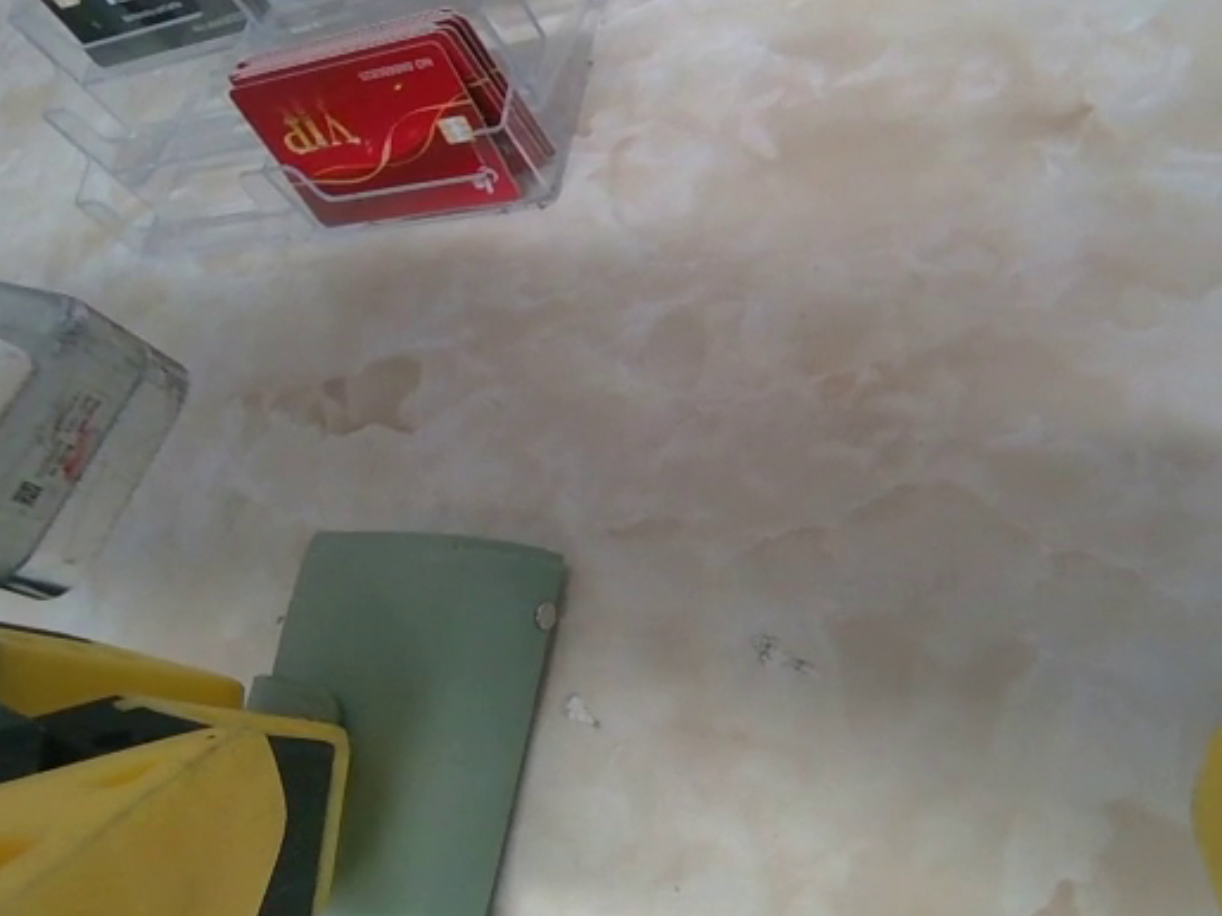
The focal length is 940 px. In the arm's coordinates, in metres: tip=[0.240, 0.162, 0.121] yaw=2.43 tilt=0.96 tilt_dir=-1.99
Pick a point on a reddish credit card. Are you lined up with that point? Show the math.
Reddish credit card: at (378, 136)
Going straight down, the gripper lands at: (950, 820)
Error right in the picture ≈ -0.151 m
Error up in the picture ≈ 0.200 m
Picture right, in the arm's axes = (cos(yaw), sin(yaw)) = (cos(2.43), sin(2.43)) = (-0.757, 0.653)
Picture up, in the arm's axes = (-sin(yaw), cos(yaw)) = (-0.653, -0.757)
Move = error right × picture right + error up × picture up = -0.151 × (-0.757, 0.653) + 0.200 × (-0.653, -0.757) = (-0.016, -0.250) m
Target = tip + move = (0.240, 0.162) + (-0.016, -0.250) = (0.224, -0.088) m
Length of the move = √((-0.016)² + (-0.250)²) = 0.251 m
Lined up (within 0.02 m)? 0.251 ≥ 0.02, so no
